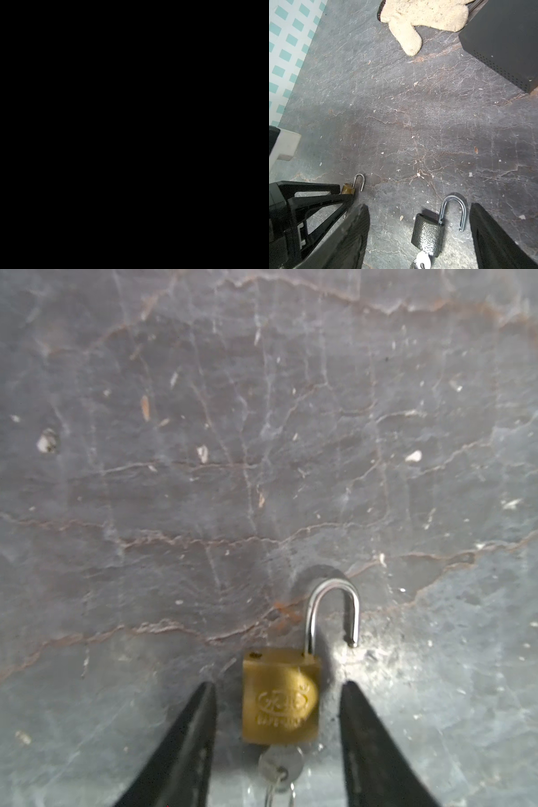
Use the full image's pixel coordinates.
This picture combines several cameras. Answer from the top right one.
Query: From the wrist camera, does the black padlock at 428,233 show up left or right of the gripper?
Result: Right
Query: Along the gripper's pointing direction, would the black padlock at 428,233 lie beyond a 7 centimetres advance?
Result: No
